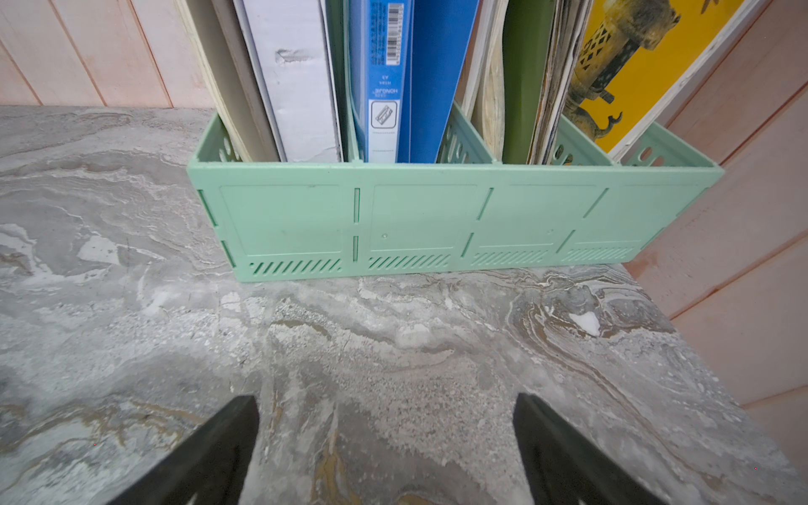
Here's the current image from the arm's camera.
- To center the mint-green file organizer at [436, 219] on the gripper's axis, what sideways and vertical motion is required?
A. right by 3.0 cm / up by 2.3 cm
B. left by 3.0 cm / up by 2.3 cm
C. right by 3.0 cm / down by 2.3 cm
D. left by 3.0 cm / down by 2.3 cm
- A. right by 3.0 cm / up by 2.3 cm
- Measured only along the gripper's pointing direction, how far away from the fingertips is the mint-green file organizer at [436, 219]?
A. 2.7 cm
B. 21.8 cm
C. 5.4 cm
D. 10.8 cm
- D. 10.8 cm
